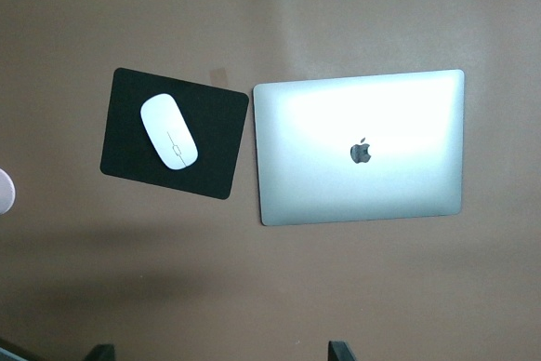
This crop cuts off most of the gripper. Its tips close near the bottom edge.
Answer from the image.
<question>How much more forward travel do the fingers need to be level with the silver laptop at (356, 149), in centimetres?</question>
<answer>The silver laptop at (356, 149) is 37.7 cm ahead.</answer>
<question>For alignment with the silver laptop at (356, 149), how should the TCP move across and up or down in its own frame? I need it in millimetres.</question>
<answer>Shift 171 mm to the right and 125 mm up.</answer>
